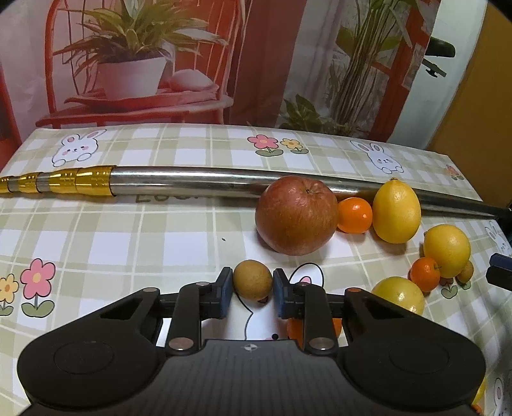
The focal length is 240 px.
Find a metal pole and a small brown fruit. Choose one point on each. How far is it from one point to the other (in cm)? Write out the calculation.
Metal pole: pixel (192, 182), depth ≈ 19.4 cm
Small brown fruit: pixel (252, 279), depth ≈ 13.7 cm
Difference in the image plane ≈ 8.2 cm
Depth difference = 19.4 - 13.7 = 5.7 cm
Total distance = √(difference in the image plane² + depth difference²) = √(8.2² + 5.7²) = 10.0 cm
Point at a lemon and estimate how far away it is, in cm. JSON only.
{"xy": [396, 215], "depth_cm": 18.3}
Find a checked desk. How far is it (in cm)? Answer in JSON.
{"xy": [105, 236], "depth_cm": 16.6}
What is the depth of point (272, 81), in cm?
43.2
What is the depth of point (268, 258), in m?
0.18
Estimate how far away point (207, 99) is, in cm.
43.4
